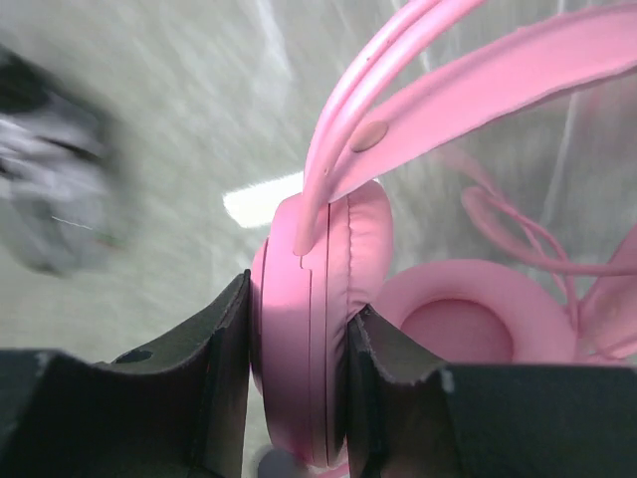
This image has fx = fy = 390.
Prompt: For the headset located at (321, 263) to have a larger x coordinate than the earcup located at (470, 311), which way must the x-axis increase across the image: right or left?
Response: Left.

Prompt: A robot ignoring depth compares the image sizes of the headset located at (321, 263) and the earcup located at (470, 311). Would it underestimate or overestimate the true size of the headset located at (321, 263) relative to the earcup located at (470, 311)?
Response: Overestimate.

Prompt: If the image's left-right axis were reversed, which side of the earcup located at (470, 311) would the headset located at (321, 263) be on: left or right?
Response: Right.

Prompt: In a re-render with exponential distance fog, which would show weaker contrast, the earcup located at (470, 311) or the headset located at (321, 263)?
Response: The earcup.

